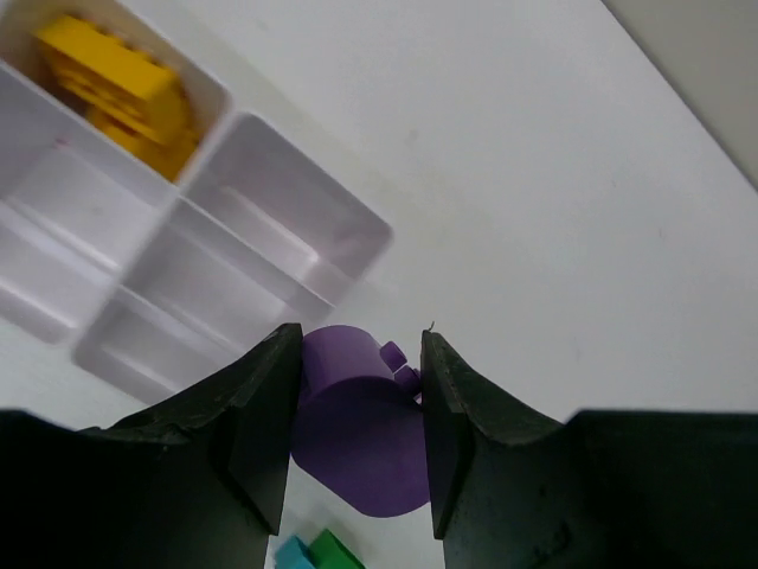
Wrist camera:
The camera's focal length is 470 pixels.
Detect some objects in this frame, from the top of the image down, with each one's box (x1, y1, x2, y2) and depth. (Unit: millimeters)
white divided tray: [0, 0, 392, 403]; 311 mm
yellow toy block: [37, 15, 192, 145]; 216 mm

